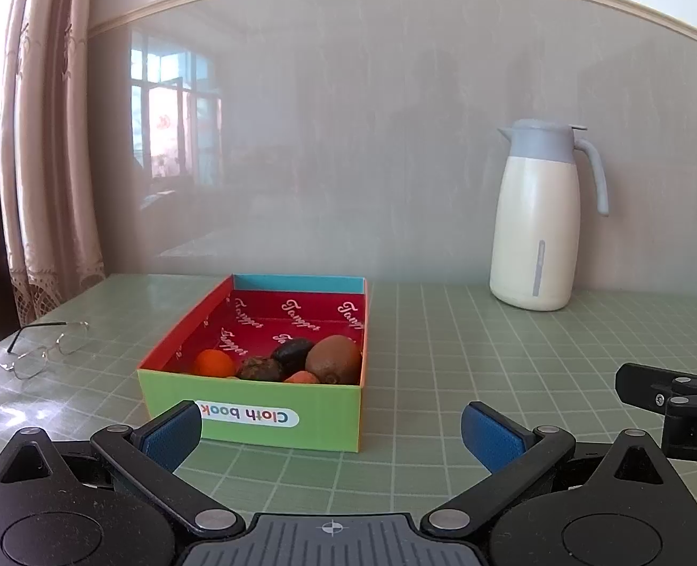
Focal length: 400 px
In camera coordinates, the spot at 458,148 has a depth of 59.7 centimetres.
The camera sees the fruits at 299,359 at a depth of 35.1 centimetres.
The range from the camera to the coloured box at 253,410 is 25.7 centimetres.
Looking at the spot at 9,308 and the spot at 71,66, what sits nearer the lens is the spot at 71,66.
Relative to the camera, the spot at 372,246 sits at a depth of 66.3 centimetres.
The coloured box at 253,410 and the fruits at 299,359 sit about 9.7 centimetres from each other.
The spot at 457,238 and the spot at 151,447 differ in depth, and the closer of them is the spot at 151,447.
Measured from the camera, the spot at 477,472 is 24.5 centimetres away.
